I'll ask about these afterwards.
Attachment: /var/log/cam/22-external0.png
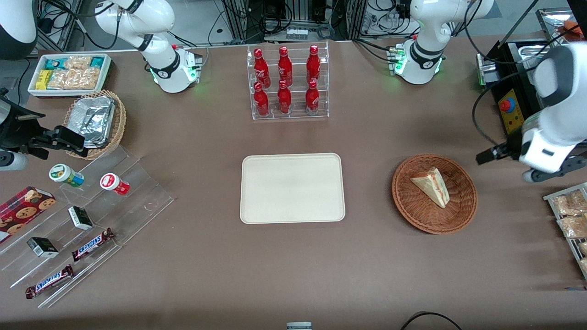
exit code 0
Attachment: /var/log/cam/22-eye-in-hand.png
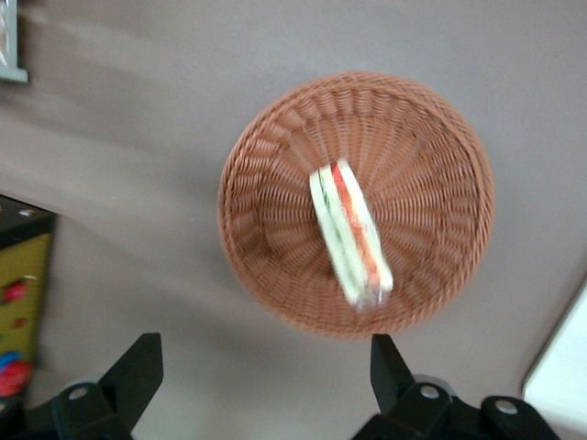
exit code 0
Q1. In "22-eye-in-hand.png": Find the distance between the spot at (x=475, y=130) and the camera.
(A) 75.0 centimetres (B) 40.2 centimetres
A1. B

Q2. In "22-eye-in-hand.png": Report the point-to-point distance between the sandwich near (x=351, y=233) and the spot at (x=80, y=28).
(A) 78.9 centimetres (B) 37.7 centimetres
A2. B

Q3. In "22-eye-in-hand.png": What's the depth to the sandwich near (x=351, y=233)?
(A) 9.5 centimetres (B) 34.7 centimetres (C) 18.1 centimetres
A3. B

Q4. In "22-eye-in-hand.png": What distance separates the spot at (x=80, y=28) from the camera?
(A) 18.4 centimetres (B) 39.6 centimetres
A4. B

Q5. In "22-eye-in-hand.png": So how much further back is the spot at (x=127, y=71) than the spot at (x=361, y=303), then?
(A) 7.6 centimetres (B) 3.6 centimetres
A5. A

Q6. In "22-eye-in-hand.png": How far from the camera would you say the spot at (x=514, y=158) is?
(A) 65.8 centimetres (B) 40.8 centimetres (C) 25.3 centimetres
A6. B

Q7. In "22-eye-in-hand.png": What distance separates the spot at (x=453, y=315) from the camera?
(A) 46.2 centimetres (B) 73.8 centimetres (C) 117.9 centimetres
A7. A

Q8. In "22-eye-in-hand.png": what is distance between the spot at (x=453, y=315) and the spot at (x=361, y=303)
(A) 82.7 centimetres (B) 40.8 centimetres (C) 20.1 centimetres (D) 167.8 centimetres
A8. C

